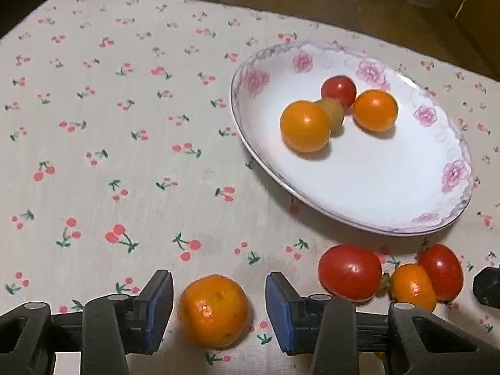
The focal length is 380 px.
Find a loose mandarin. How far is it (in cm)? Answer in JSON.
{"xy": [214, 312], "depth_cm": 16.8}
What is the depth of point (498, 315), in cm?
21.1
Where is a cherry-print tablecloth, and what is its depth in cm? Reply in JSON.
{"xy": [44, 153], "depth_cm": 23.4}
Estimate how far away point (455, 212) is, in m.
0.213
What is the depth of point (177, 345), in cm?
18.1
